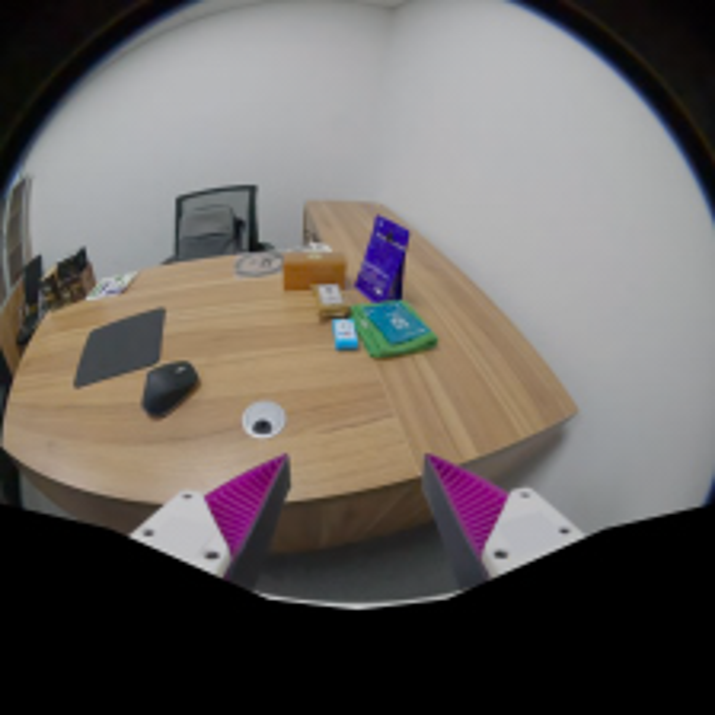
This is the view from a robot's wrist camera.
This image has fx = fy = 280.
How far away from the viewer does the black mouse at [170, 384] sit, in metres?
Somewhere near 0.373 metres.
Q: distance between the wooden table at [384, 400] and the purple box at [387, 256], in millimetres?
Best guess: 336 millimetres.
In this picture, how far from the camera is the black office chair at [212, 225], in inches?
Roughly 40.1 inches.
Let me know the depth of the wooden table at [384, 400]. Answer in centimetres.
Maybe 46.2 centimetres.
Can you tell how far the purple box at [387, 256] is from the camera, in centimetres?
Close to 60.9 centimetres.
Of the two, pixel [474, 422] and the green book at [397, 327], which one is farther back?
The farther one is the green book at [397, 327].
